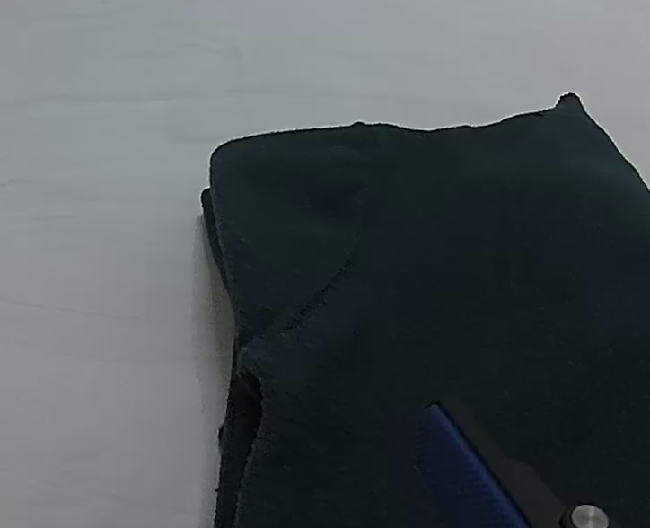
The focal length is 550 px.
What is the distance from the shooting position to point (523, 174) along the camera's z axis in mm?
291

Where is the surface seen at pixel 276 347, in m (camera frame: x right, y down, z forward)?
(-0.017, 0.029, 0.190)

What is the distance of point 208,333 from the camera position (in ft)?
0.829

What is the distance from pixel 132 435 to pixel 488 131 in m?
0.260

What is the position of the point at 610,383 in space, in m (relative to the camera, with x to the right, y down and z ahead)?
(0.122, 0.049, 0.206)

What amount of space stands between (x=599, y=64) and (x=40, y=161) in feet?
1.663

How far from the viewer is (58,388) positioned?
222 mm

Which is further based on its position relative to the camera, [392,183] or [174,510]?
[392,183]

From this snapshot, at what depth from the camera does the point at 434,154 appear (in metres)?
0.301

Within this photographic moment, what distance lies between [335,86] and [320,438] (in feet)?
0.973

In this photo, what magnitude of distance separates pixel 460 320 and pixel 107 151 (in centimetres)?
24.7

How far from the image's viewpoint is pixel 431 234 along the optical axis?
0.257 m

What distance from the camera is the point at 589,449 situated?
0.620 ft

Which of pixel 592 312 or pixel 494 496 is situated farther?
pixel 592 312

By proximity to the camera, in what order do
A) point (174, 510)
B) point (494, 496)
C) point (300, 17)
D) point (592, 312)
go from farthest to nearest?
point (300, 17), point (592, 312), point (174, 510), point (494, 496)

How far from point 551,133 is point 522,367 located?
7.13 inches

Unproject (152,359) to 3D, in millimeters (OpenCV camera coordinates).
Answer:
(-77, 44, 240)

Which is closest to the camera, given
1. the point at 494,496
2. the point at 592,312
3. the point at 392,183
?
the point at 494,496

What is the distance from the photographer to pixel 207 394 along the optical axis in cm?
23.2

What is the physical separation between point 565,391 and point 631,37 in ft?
1.700

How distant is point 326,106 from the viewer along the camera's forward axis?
0.386 m

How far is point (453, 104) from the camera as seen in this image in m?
0.403

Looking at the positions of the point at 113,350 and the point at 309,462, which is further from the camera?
the point at 113,350
